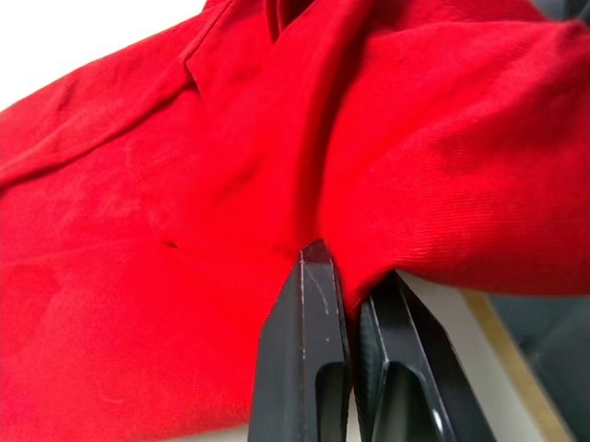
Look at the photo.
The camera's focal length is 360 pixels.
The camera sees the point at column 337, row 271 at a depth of 3 in.
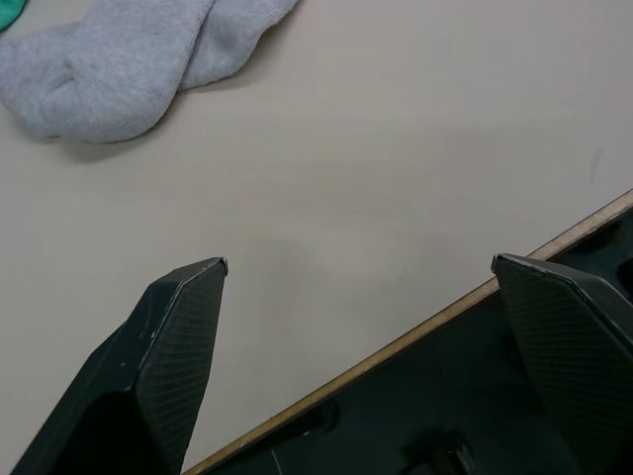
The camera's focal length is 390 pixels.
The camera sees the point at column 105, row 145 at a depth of 8 in.
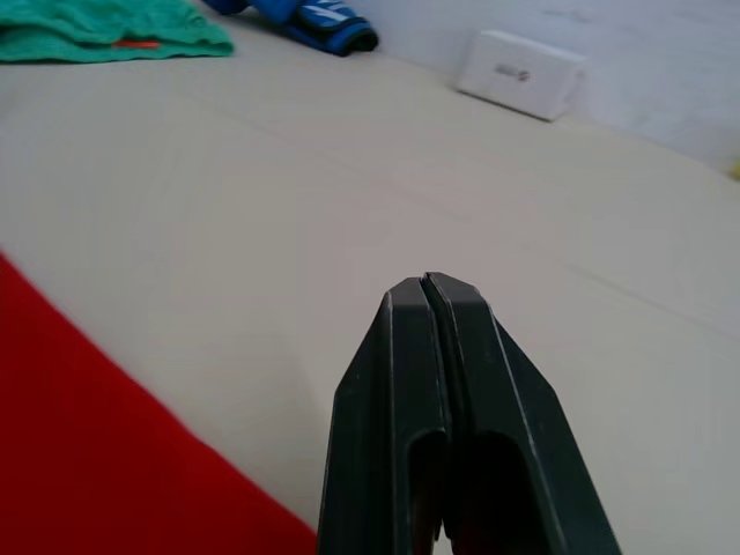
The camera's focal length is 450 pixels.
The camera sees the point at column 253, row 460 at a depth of 5 in.
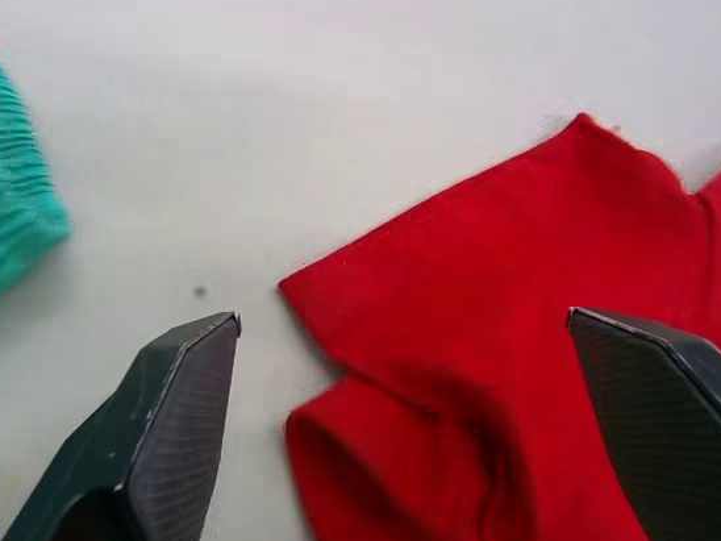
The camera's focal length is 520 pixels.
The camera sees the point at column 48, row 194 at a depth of 5 in.
